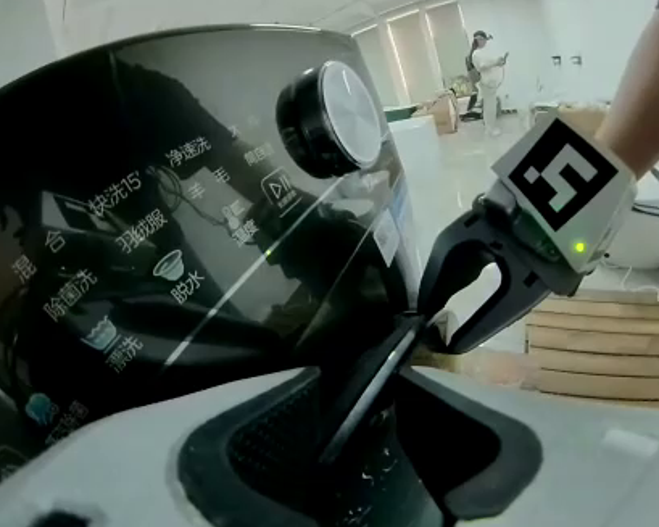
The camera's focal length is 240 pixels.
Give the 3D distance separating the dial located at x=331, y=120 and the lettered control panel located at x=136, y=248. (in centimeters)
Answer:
9.6 cm
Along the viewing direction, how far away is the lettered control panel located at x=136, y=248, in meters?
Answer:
0.062 m
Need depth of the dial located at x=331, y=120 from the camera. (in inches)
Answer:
4.2 in
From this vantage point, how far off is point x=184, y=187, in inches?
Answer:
2.9 in
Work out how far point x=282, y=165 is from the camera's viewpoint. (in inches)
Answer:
4.2 in
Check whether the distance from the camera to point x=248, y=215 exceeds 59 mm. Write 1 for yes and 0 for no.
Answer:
1
